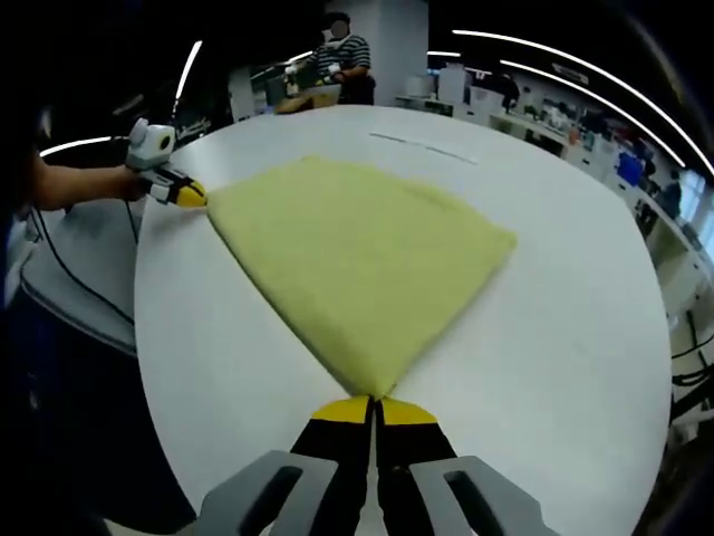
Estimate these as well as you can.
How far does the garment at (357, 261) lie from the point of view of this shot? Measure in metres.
0.183
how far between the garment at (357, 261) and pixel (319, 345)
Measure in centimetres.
7.3
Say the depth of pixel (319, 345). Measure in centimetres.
14.1
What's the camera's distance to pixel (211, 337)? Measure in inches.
5.8
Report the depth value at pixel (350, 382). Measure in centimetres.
12.6
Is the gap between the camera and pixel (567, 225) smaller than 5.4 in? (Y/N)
N
